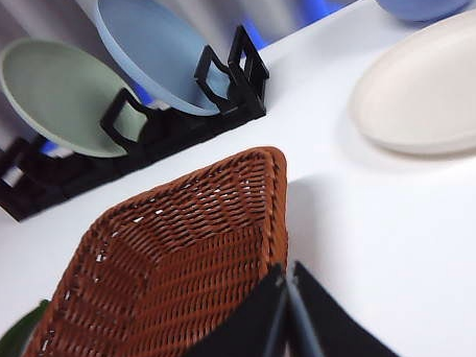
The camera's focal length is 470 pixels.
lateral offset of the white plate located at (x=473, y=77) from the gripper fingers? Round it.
right: 17 cm
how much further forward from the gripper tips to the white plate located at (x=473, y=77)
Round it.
33 cm
